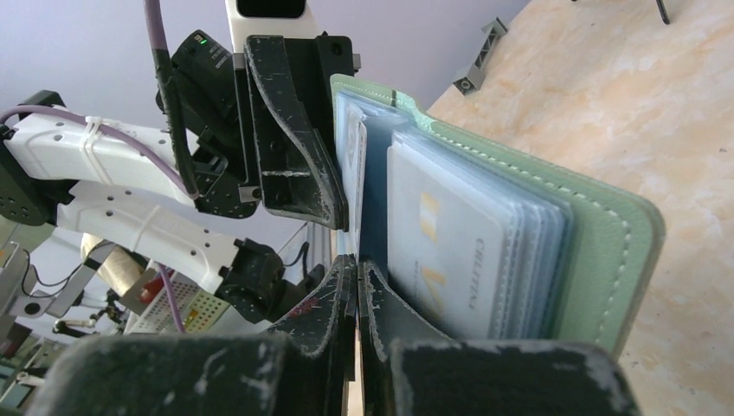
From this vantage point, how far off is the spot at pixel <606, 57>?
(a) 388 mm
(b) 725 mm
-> a
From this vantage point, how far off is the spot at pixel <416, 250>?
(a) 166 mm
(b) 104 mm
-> b
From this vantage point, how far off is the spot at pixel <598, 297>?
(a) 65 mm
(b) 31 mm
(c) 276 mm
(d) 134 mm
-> a
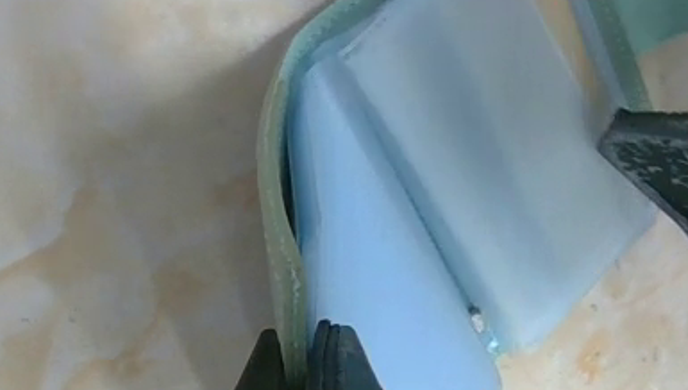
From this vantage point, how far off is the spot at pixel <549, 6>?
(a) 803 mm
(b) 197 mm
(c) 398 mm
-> b
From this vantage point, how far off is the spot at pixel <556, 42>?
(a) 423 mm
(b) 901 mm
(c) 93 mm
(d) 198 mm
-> d
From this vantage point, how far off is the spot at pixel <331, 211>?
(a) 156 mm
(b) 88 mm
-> a
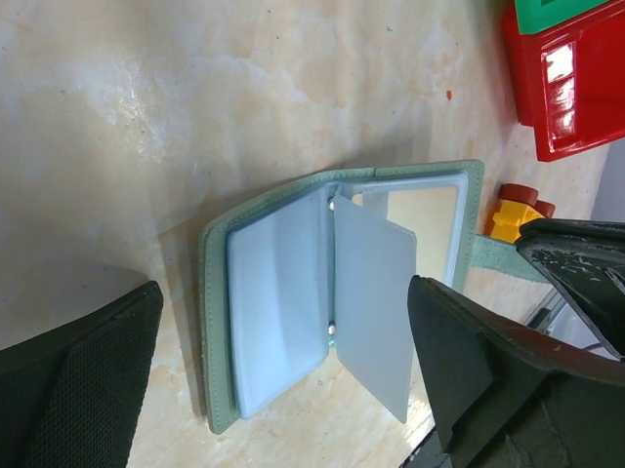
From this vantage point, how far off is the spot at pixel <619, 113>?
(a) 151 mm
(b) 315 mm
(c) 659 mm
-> b
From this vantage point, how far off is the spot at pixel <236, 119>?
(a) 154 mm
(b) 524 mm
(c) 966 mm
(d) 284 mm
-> a
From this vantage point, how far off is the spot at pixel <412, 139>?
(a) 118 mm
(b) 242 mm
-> b
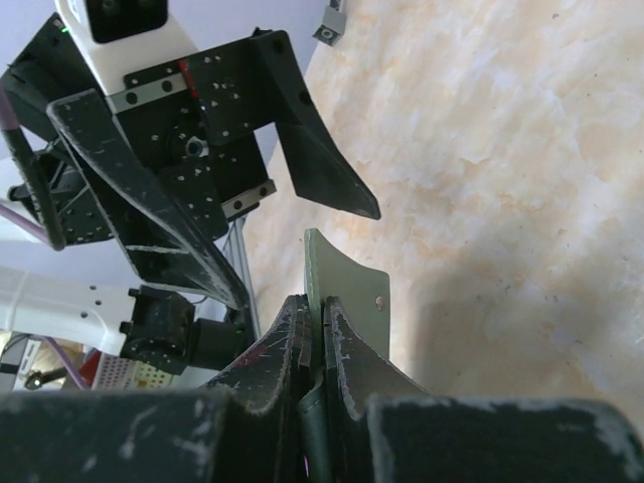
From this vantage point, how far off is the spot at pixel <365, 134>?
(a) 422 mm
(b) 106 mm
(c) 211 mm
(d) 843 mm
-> a
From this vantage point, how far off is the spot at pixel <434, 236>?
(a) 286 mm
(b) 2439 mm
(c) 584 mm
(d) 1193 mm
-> a
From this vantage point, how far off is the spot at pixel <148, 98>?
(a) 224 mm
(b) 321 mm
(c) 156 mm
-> a
